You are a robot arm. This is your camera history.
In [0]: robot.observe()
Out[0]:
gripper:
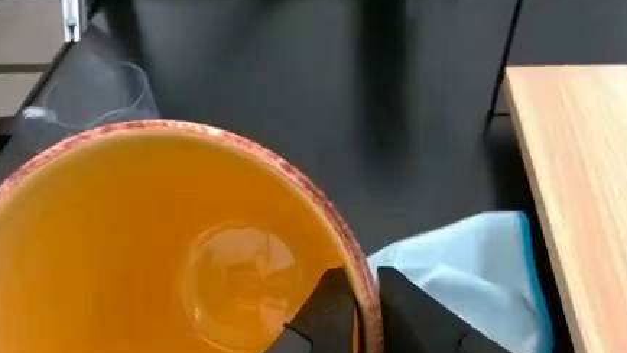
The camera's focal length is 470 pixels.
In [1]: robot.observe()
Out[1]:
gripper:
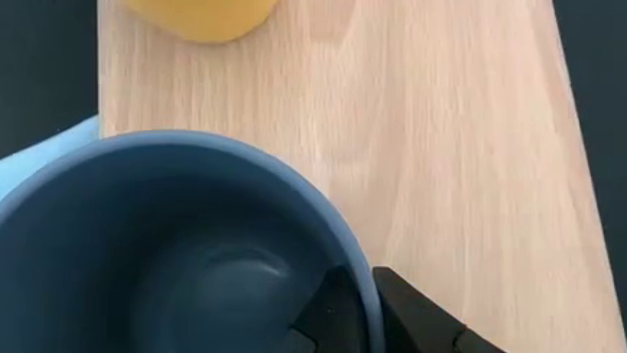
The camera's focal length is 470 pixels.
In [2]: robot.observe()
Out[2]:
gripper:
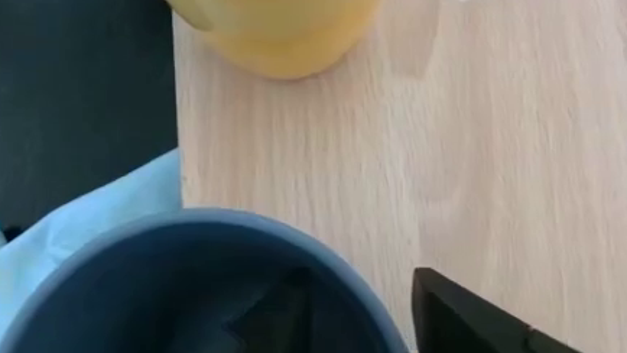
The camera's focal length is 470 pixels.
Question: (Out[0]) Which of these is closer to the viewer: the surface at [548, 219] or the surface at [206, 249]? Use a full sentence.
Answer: Of the surface at [548, 219] and the surface at [206, 249], the one in front from the camera's view is the surface at [206, 249].

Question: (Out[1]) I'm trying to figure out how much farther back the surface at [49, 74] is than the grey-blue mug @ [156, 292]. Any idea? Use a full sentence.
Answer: Depth-wise, the surface at [49, 74] exceeds the grey-blue mug @ [156, 292] by 108 millimetres.

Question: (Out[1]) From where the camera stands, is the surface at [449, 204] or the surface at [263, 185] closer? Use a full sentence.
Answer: When the surface at [449, 204] and the surface at [263, 185] are compared by distance to the camera, the closer is the surface at [263, 185].

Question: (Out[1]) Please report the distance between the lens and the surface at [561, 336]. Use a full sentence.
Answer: The range from the camera to the surface at [561, 336] is 168 millimetres.

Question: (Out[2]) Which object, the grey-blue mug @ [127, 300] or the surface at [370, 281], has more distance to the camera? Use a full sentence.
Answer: Looking at the grey-blue mug @ [127, 300] and the surface at [370, 281], the one further back is the surface at [370, 281].

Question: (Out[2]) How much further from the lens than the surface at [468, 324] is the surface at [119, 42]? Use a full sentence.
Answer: Relative to the surface at [468, 324], the surface at [119, 42] is further back by 186 millimetres.

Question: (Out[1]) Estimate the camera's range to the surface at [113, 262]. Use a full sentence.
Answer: The depth at the surface at [113, 262] is 125 millimetres.

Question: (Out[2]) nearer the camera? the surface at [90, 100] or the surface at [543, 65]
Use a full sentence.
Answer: For the surface at [90, 100] versus the surface at [543, 65], closer to the camera is the surface at [543, 65].

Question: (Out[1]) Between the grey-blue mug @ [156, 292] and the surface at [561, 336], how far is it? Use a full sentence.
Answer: The actual distance between the surface at [561, 336] and the grey-blue mug @ [156, 292] is close to 145 millimetres.

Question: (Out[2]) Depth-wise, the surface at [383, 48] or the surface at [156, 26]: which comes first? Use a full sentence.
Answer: Comparing how far the surface at [383, 48] and the surface at [156, 26] are from the camera, the nearer is the surface at [383, 48].

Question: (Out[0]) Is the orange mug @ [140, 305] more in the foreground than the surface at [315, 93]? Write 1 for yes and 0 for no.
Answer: 1

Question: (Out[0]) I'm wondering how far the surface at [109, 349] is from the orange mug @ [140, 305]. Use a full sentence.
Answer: The orange mug @ [140, 305] and the surface at [109, 349] sit about 15 millimetres from each other.

